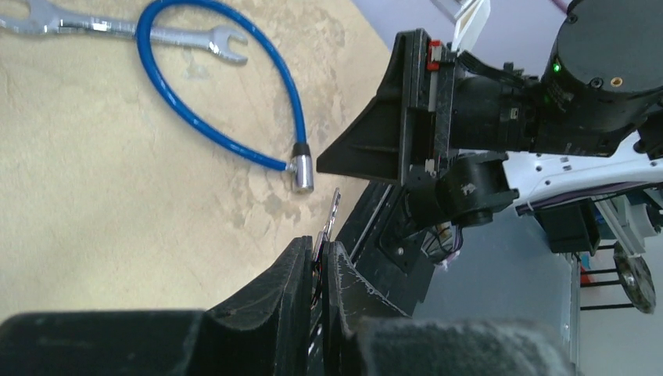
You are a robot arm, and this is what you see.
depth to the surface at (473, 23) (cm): 26.2
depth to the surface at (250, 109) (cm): 39.5
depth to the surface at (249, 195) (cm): 36.2
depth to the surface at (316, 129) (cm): 45.1
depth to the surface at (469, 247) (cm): 57.9
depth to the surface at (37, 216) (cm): 25.0
